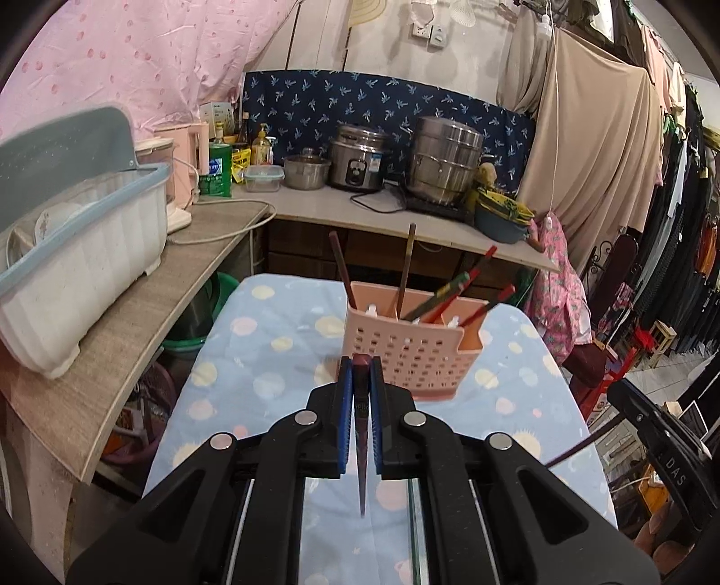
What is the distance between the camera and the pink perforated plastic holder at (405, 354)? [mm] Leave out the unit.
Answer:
326
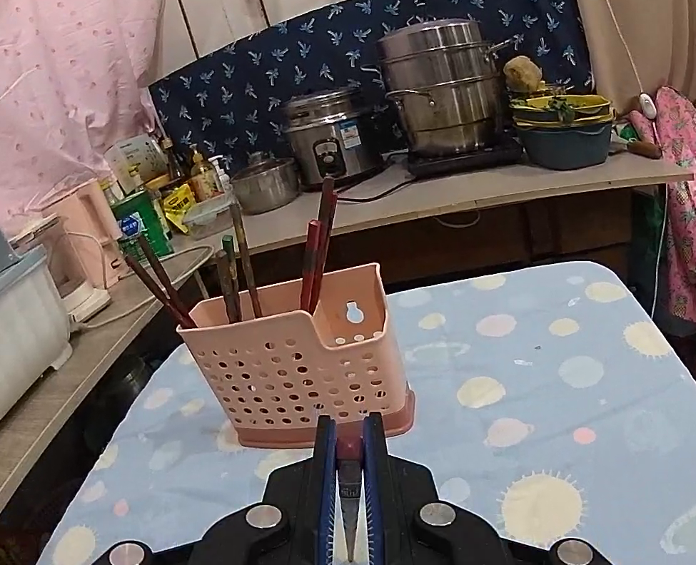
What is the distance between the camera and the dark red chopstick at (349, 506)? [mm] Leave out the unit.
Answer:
115
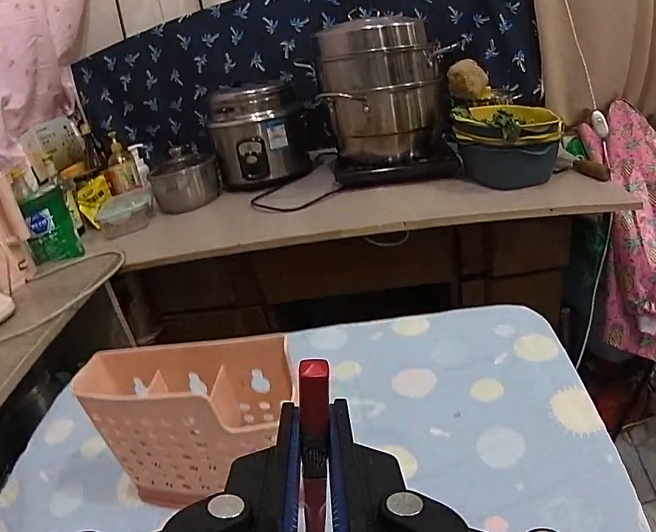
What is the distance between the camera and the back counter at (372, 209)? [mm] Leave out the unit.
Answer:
882
